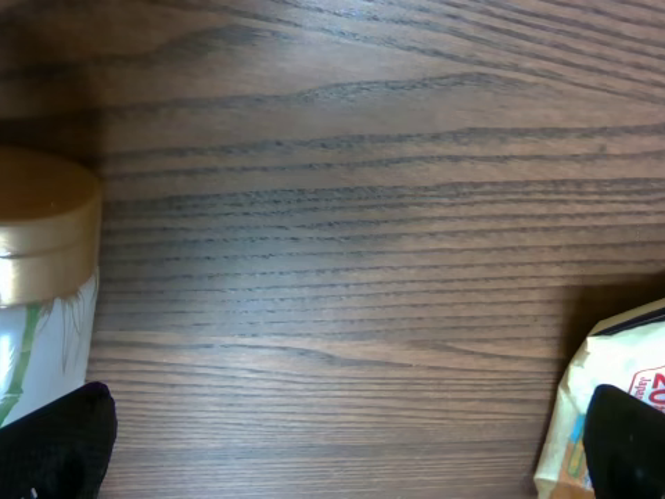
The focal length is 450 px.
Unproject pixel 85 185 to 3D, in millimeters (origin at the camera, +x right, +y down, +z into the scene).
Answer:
(-73, -19, 134)

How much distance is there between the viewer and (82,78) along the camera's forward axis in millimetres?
136

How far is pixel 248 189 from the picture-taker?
0.529 feet

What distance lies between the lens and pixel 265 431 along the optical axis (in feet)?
0.74

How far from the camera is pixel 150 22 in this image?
131mm

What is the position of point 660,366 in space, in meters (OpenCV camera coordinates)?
(0.159, 0.057, 0.212)

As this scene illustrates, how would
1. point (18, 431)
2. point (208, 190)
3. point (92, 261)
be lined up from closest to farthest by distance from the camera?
1. point (18, 431)
2. point (92, 261)
3. point (208, 190)

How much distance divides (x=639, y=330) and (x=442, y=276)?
101 millimetres

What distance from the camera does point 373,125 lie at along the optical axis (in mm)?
157

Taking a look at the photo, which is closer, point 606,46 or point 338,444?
point 606,46

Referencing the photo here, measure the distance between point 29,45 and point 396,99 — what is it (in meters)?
0.11

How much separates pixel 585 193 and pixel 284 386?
0.16 metres

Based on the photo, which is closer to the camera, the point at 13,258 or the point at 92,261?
the point at 13,258

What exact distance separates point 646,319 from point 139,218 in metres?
0.23

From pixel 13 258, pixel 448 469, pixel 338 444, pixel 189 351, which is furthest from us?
pixel 448 469

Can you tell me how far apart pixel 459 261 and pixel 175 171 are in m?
0.12

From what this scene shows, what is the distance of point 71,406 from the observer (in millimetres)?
80

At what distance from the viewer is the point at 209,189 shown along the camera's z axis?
15.9 centimetres

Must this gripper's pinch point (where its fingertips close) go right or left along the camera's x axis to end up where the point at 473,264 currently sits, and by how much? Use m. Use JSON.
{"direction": "right", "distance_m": 0.060}

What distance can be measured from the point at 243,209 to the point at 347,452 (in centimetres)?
15.4

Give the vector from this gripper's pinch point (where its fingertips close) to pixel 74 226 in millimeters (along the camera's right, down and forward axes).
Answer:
(-70, -40, 26)

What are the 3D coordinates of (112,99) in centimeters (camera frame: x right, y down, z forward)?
(-6.8, -4.7, 14.0)

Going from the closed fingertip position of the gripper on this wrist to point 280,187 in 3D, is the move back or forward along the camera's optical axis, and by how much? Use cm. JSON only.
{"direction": "forward", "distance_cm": 6.8}

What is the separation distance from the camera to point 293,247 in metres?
0.18

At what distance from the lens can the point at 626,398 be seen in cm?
8.1

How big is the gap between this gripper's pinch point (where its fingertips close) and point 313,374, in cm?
12.0

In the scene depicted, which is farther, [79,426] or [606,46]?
[606,46]
